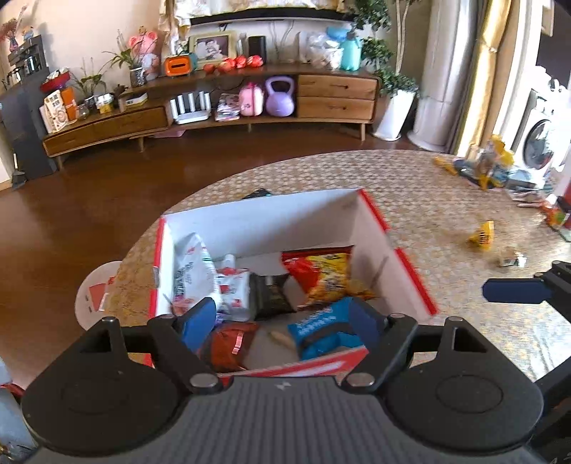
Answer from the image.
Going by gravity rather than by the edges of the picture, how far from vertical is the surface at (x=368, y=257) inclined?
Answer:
around 1 degree
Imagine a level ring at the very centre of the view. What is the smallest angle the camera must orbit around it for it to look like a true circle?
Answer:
around 44 degrees
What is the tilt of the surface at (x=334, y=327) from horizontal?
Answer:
around 13 degrees
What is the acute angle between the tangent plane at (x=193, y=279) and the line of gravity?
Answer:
around 73 degrees
